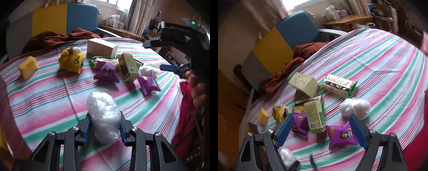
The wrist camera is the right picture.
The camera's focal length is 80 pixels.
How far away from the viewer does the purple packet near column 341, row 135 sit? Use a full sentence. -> The estimated depth of the purple packet near column 341, row 135 from the camera is 134mm.
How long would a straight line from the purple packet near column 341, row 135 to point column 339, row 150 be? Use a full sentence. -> distance from the purple packet near column 341, row 135 to point column 339, row 150 is roughly 45mm
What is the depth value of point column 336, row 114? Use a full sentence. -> From where the picture was taken, point column 336, row 114 is about 193mm away.
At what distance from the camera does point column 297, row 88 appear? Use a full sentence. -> The range from the camera to point column 297, row 88 is 249mm.
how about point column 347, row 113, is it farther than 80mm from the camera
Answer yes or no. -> Yes.
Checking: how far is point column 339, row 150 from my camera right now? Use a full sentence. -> The photo places point column 339, row 150 at a depth of 140mm.
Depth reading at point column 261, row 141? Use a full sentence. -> Point column 261, row 141 lies at roughly 53mm from the camera.
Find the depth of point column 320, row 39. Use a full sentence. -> Point column 320, row 39 appears at a camera distance of 774mm.
